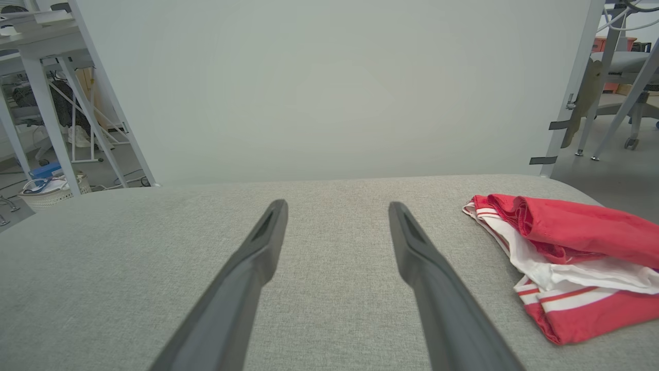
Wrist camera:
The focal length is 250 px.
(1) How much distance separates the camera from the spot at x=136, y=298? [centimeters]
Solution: Around 27 cm.
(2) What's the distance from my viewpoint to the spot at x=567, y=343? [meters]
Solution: Around 0.19 m.
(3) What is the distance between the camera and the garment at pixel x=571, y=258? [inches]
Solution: Around 9 in.
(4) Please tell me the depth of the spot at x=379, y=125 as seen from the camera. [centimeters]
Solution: Around 66 cm.
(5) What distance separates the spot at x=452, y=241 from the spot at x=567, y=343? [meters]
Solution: Around 0.13 m.
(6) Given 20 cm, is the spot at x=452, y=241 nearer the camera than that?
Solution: No.
